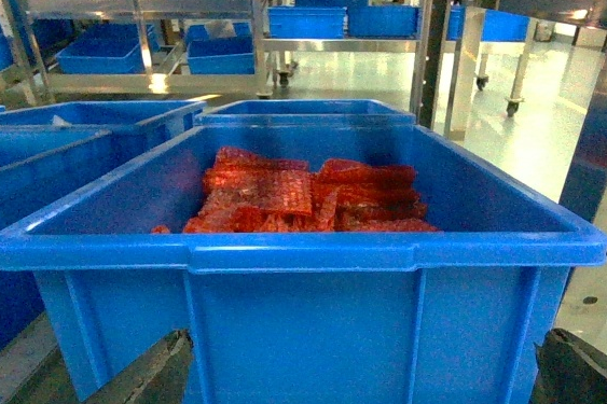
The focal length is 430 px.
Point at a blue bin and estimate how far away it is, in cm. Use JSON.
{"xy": [295, 256], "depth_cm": 22.8}
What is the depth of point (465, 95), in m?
0.90
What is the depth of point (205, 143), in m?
0.64
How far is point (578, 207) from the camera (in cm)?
36.6
